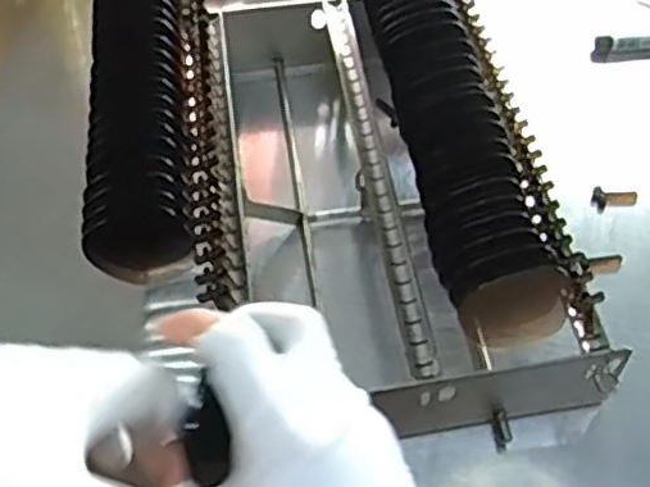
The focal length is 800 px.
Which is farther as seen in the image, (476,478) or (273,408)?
(476,478)

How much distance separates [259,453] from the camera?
0.897 ft

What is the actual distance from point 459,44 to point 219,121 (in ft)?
0.504

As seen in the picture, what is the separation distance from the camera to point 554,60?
606 millimetres

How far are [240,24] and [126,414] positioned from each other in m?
0.430

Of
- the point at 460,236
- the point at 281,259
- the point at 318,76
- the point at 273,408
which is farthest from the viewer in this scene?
the point at 318,76

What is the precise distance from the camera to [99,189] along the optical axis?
42.3cm

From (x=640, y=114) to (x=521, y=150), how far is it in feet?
0.662

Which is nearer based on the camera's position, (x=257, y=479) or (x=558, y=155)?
(x=257, y=479)

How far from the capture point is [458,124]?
434mm

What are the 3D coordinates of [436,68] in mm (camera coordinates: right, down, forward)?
(65, -101, 462)

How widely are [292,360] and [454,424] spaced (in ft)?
0.530

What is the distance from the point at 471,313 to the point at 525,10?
364mm

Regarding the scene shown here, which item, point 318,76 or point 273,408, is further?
point 318,76

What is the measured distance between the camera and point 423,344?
39.6 centimetres

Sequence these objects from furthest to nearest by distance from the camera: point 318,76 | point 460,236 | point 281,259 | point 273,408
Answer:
point 318,76 → point 281,259 → point 460,236 → point 273,408

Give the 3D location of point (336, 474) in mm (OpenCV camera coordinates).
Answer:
(4, 78, 271)

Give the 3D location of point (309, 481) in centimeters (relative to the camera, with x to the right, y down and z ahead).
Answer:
(-0.5, 7.9, 26.8)

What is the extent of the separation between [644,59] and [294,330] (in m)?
0.440

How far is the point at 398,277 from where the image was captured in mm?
424

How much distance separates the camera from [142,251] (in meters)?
0.422

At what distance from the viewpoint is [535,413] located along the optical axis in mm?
431

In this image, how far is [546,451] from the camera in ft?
1.389
